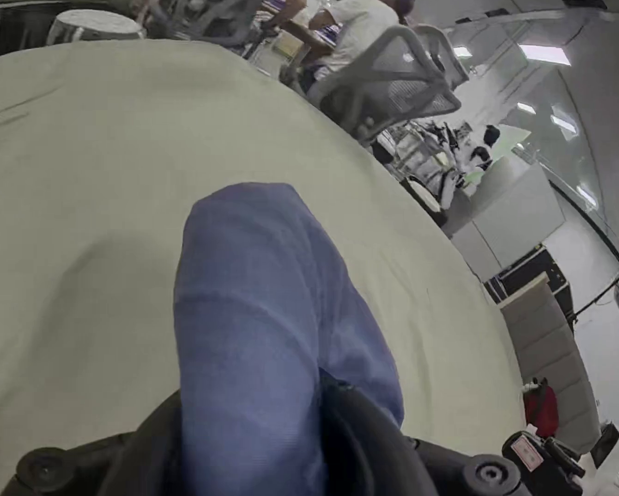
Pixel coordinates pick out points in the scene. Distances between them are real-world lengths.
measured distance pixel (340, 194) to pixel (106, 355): 44.1 cm
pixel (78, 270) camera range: 12.0 cm
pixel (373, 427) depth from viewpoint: 6.4 cm
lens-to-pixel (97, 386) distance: 9.4 cm
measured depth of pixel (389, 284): 39.8 cm
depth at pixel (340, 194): 48.3 cm
